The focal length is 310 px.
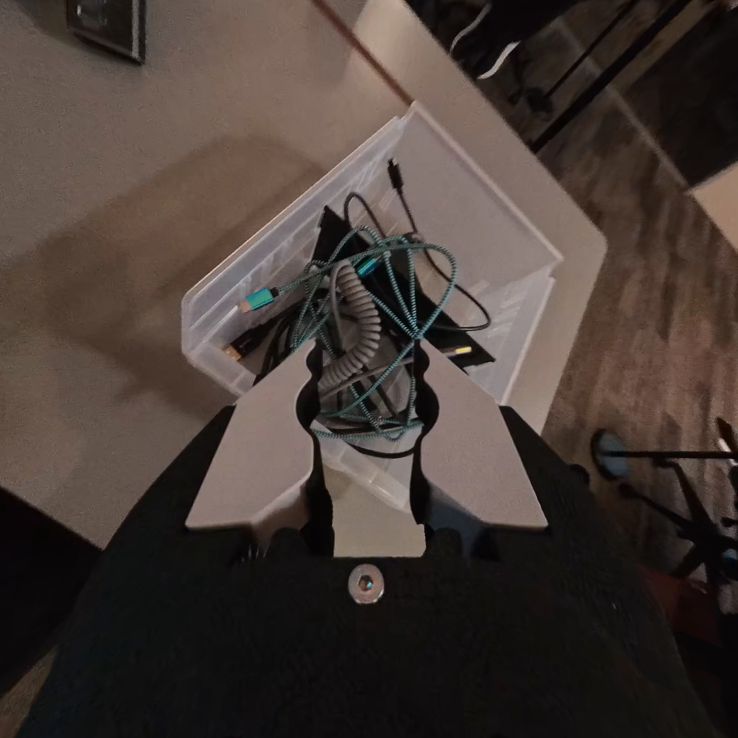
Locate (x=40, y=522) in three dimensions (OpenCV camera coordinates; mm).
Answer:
(-320, 149, 301)

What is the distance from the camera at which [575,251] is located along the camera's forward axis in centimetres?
52.9

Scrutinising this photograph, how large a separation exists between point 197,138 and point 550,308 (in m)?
0.485

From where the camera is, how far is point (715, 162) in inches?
105.50

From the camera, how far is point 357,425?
29.1 cm

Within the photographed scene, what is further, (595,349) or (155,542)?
(595,349)

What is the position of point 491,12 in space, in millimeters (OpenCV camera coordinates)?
(635, -1844, 1600)

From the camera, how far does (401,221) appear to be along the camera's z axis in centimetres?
38.2

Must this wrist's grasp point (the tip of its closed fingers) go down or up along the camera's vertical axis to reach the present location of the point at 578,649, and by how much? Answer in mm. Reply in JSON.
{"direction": "down", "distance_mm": 52}

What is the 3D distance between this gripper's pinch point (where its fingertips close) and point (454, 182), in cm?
25.7

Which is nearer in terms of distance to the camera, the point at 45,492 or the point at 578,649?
the point at 578,649

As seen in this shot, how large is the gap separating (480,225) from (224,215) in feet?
0.860

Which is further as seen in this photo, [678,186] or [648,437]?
[678,186]

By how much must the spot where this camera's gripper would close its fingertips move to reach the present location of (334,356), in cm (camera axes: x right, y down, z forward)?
(-2.8, 0.3, 10.1)

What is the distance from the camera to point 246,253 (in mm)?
188

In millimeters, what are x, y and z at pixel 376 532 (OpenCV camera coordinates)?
(7, 147, 280)

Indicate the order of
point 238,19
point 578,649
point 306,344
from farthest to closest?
1. point 238,19
2. point 306,344
3. point 578,649

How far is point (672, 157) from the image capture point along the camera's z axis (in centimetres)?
280.3

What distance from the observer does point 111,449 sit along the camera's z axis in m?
0.219

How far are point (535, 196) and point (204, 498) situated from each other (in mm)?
634

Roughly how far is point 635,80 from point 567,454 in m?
3.343

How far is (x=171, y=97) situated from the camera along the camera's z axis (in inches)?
11.79

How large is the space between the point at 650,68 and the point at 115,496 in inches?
166.56

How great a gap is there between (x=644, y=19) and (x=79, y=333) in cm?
412.0

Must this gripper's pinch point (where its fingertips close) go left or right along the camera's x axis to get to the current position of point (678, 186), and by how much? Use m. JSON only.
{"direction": "right", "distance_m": 2.791}

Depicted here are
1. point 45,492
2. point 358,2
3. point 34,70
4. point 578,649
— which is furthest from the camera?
point 358,2

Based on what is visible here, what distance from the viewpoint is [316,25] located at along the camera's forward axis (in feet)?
1.314
